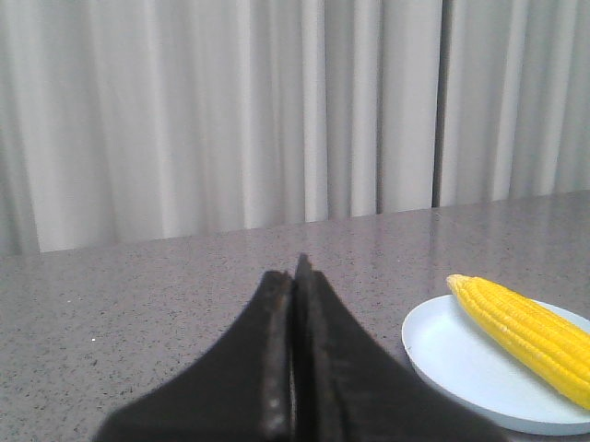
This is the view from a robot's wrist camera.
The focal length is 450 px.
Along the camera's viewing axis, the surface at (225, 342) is 8.2cm out.
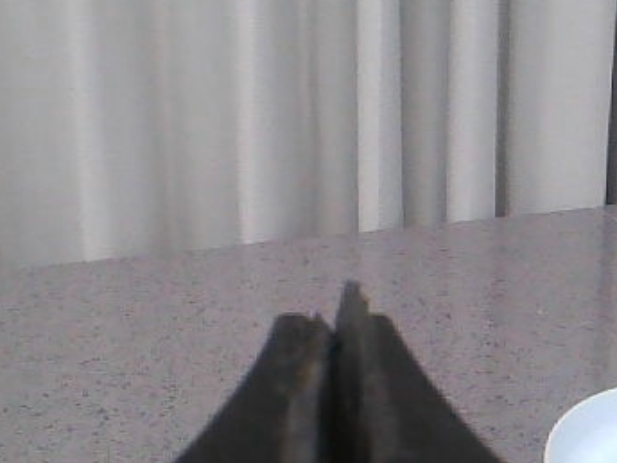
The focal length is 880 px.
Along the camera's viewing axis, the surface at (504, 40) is 79.5cm out.
